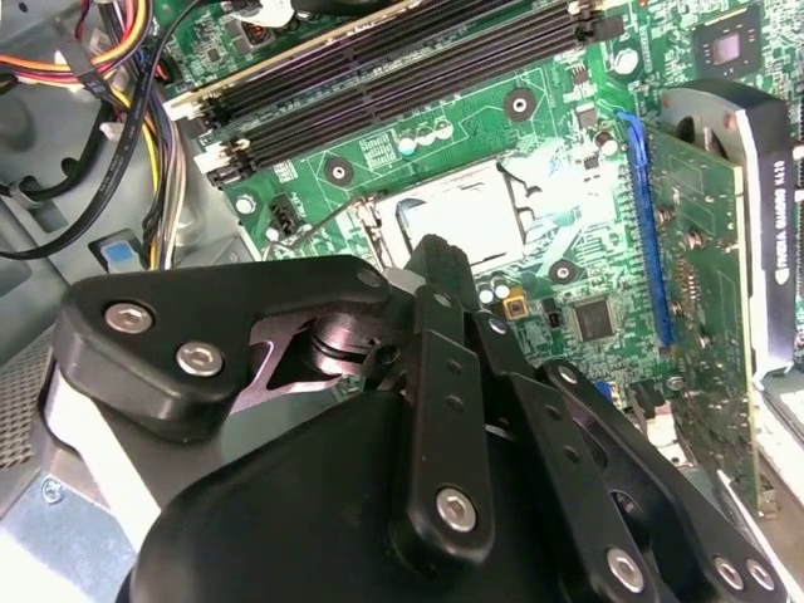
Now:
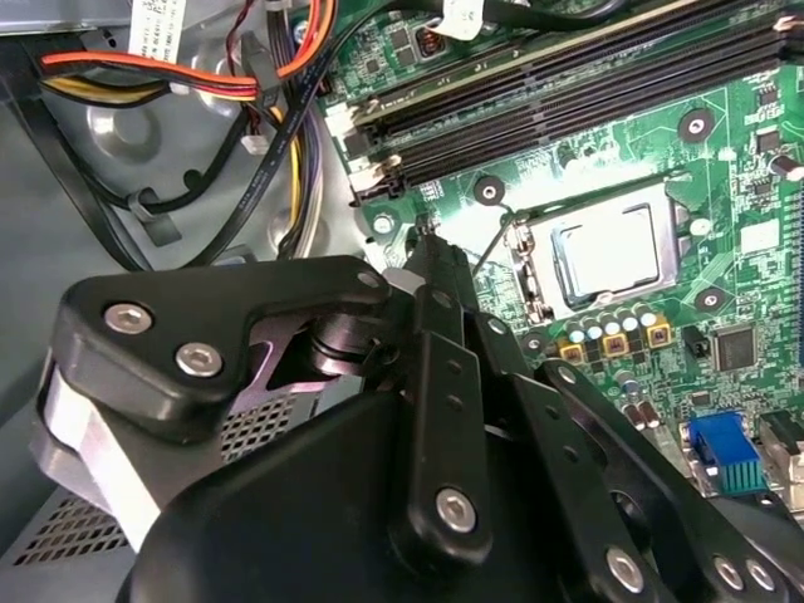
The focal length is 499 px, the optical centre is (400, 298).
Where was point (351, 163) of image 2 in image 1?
[208, 148]
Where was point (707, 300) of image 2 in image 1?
[560, 273]
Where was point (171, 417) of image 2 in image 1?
on the gripper
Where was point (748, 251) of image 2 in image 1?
[589, 224]
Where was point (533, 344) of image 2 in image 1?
hidden
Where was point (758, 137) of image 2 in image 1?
[578, 114]
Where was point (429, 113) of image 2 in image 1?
[267, 98]
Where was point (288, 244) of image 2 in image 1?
[151, 223]
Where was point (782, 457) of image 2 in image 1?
[643, 423]
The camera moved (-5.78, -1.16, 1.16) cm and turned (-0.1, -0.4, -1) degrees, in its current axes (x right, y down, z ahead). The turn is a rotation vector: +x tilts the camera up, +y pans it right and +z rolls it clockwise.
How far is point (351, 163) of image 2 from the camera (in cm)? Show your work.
Same point in image 1: (208, 148)
Lens distortion: small
Corrected for the turn = (208, 148) rotated by (0.1, 0.4, 1) degrees = (215, 144)
Shift in x = 215 - 351 = -136 px
Pixels from centre = 215 - 400 = -185 px
Depth = (focal length * move right - pixels from centre * move ahead) / shift = (499 * (-5.78) - (-185) * 1.16) / (-136) = (-2884.22 - (-214.6)) / (-136) = -2669.62 / (-136) = 19.6 cm
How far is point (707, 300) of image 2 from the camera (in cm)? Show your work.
Same point in image 1: (560, 273)
Lens distortion: small
Corrected for the turn = (560, 273) rotated by (0.1, 0.4, 1) degrees = (564, 275)
Shift in x = 564 - 707 = -143 px
Pixels from centre = 564 - 400 = 164 px
Depth = (focal length * move right - pixels from centre * move ahead) / shift = (499 * (-5.78) - 164 * 1.16) / (-143) = (-2884.22 - 190.24) / (-143) = -3074.46 / (-143) = 21.5 cm
